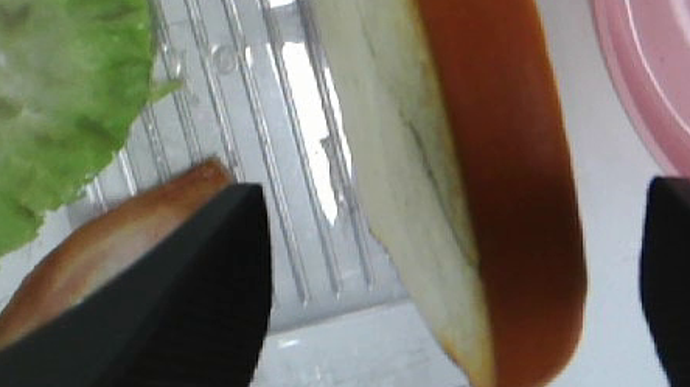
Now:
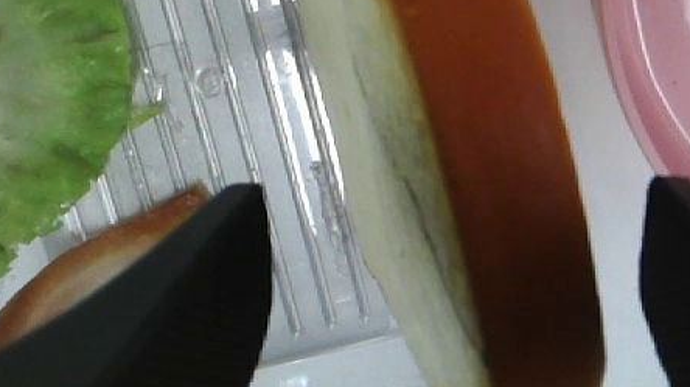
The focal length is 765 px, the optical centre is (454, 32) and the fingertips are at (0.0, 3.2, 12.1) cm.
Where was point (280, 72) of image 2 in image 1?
[291, 49]
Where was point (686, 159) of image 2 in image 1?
[672, 132]
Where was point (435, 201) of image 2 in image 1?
[437, 134]
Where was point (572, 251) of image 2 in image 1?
[559, 182]
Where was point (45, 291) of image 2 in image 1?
[70, 258]
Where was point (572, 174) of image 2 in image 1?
[559, 115]
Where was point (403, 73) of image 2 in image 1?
[409, 21]
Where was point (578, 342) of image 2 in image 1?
[563, 261]
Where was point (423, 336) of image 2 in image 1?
[425, 280]
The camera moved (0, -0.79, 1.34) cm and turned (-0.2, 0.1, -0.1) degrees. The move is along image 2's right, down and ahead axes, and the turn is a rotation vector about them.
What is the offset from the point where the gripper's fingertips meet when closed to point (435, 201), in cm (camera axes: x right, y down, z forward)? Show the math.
Same point in image 1: (437, 134)
Lens distortion: small
With the camera's turn undone = (437, 134) rotated by (0.2, -0.1, 0.1) degrees = (435, 131)
Disparity in y = 131 - 201 = -70 px
Pixels from centre = 131 - 32 = 99 px
Depth = (focal length * move down - pixels from centre * move ahead) / disparity = (765 * (-0.79) - 99 * 1.34) / (-70) = (-604.35 - 132.66) / (-70) = -737.01 / (-70) = 10.5 cm
Right of the camera = (x - centre x) * depth / focal length = (435 - 454) * 10.5 / 765 = -0.3 cm
Down from the camera = (y - centre y) * depth / focal length = (201 - 32) * 10.5 / 765 = 2.3 cm
Offset = (right, down, depth) - fingertips = (-0.3, 2.3, 10.5) - (0.0, 3.2, 12.1) = (-0.3, -0.9, -1.6) cm
Between the fingers? maybe
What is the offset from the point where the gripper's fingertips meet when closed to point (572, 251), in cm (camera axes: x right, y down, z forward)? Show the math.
Same point in image 1: (559, 182)
Lens distortion: small
With the camera's turn undone = (559, 182) rotated by (0.2, -0.1, 0.1) degrees = (557, 179)
Disparity in y = 179 - 251 = -72 px
Pixels from centre = 179 - 32 = 147 px
Depth = (focal length * move down - pixels from centre * move ahead) / disparity = (765 * (-0.79) - 147 * 1.34) / (-72) = (-604.35 - 196.98) / (-72) = -801.33 / (-72) = 11.1 cm
Right of the camera = (x - centre x) * depth / focal length = (572 - 454) * 11.1 / 765 = 1.7 cm
Down from the camera = (y - centre y) * depth / focal length = (251 - 32) * 11.1 / 765 = 3.2 cm
Offset = (right, down, depth) - fingertips = (1.7, 3.2, 11.1) - (0.0, 3.2, 12.1) = (1.7, 0.0, -1.0) cm
Between the fingers? yes
